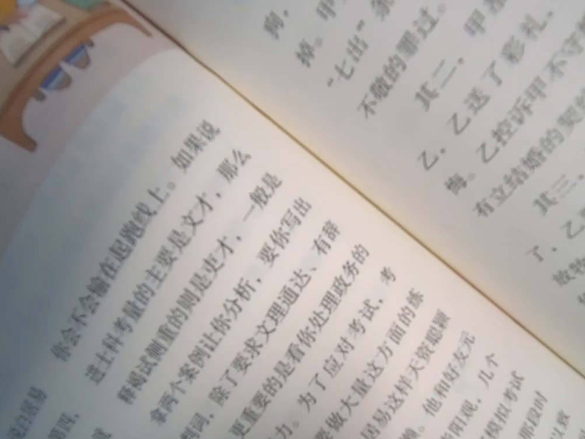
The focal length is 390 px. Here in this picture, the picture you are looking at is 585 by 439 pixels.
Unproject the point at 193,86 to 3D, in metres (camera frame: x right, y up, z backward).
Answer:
(-0.020, 0.025, -0.087)

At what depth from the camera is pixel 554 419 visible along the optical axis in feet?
0.295

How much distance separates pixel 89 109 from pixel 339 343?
0.226ft

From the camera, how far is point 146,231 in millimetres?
84

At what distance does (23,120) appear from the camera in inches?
3.31

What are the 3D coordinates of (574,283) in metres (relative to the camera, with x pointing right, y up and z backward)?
(0.066, -0.014, -0.085)

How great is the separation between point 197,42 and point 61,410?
80 mm

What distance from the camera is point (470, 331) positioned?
90 millimetres

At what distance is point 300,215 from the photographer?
8.6 centimetres

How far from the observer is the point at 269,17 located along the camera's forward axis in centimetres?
8.3

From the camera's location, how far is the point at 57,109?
84 mm

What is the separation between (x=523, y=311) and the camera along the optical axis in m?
0.094

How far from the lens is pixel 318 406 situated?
0.085m

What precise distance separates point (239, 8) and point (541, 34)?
0.057 metres

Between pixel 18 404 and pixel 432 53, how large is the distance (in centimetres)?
10.9

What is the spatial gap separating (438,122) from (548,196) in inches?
1.08

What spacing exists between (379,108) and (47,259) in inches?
2.95

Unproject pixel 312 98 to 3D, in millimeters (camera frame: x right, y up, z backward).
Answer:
(5, 24, -87)
